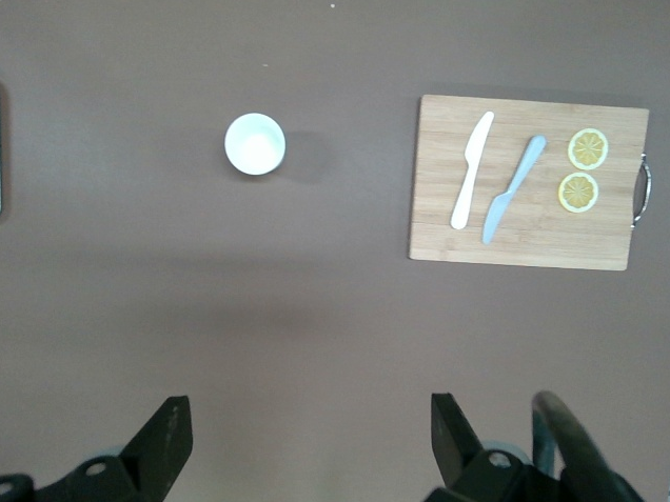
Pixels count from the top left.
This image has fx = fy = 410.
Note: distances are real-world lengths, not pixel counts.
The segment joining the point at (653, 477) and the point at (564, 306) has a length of 33.0 cm.
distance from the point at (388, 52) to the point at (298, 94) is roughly 14.2 cm
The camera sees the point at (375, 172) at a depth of 60.3 cm.
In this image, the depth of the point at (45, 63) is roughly 58.7 cm.
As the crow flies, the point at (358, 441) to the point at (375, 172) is 42.6 cm.
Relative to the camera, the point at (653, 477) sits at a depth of 65.7 cm.
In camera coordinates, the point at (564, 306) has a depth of 62.4 cm.
